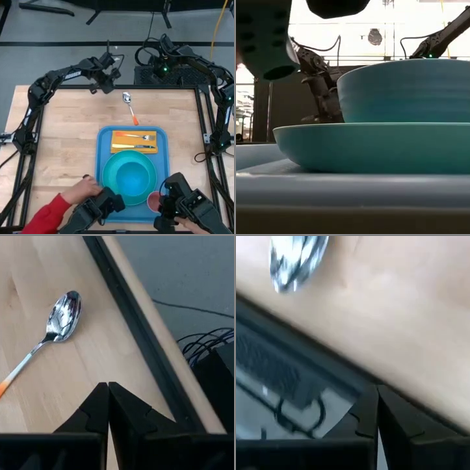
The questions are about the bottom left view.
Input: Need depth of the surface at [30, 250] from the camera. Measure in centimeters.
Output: That's 27.8 cm.
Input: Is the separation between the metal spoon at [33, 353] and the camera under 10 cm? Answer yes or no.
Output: No
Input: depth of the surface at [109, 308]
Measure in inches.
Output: 9.5 in, roughly.
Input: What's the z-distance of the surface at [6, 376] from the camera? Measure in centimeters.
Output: That's 25.1 cm.
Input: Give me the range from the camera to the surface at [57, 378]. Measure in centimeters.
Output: I'd estimate 23.8 cm.
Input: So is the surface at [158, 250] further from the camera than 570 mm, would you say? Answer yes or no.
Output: Yes
